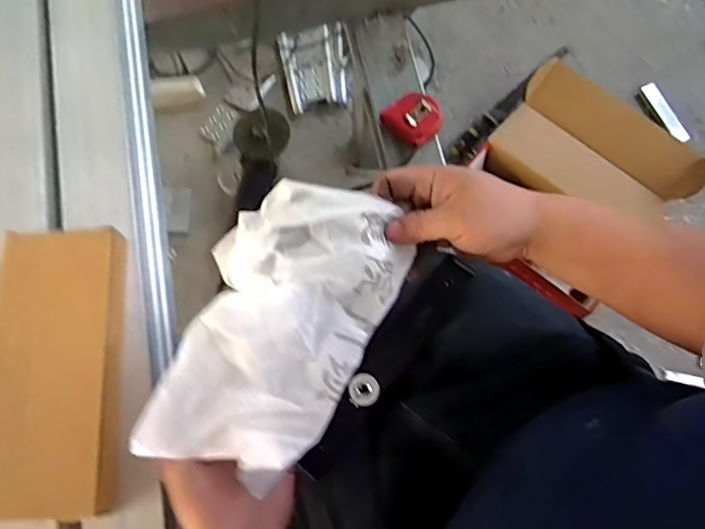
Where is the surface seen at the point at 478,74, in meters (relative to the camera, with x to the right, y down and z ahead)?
(0.275, -0.416, 1.182)

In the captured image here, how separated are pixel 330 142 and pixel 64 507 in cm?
83.1

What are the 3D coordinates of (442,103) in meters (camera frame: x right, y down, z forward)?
(0.196, -0.350, 1.171)

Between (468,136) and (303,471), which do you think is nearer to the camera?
(303,471)

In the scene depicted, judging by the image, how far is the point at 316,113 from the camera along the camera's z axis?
3.753 ft

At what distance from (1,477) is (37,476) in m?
0.029

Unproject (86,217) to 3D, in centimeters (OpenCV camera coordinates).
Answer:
(-26.0, -4.6, 52.7)

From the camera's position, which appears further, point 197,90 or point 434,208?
point 197,90

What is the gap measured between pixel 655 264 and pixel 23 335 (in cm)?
52.5

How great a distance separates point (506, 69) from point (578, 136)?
0.774 feet

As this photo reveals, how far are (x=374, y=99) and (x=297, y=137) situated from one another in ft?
1.228

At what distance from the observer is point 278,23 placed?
734mm

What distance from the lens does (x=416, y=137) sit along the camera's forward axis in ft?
2.372

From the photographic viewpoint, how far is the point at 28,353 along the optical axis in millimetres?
469

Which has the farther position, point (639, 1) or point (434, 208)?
point (639, 1)

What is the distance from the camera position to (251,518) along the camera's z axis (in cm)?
39.9

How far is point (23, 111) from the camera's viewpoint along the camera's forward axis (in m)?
0.569

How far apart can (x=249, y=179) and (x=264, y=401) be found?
72.5 centimetres

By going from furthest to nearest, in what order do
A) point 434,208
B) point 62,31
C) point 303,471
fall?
1. point 62,31
2. point 303,471
3. point 434,208

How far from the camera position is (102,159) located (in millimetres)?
550

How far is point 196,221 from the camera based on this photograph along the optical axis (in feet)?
3.524

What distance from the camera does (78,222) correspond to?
524 millimetres

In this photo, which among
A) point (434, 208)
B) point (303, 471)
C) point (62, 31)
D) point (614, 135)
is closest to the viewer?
point (434, 208)
